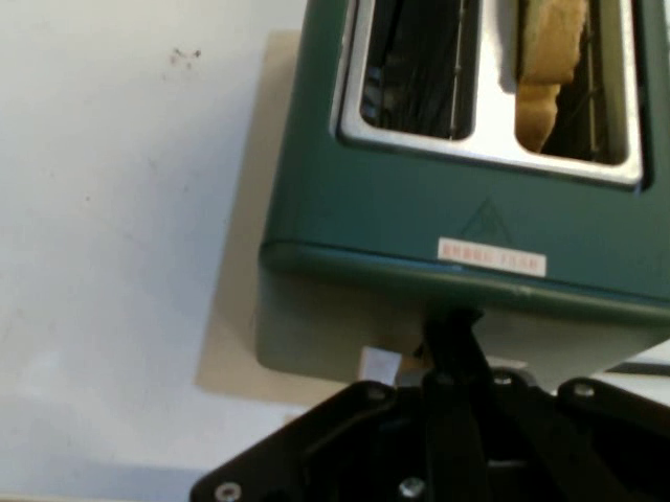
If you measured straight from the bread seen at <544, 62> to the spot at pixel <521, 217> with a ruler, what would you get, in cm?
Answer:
4.6 cm.
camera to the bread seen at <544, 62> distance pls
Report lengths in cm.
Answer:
18.5 cm.
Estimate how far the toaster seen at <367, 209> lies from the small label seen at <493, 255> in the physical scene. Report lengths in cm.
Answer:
3.6 cm.
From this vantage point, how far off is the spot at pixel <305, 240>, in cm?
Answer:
16.9 cm.
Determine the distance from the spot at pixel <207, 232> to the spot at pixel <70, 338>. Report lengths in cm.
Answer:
8.5 cm.
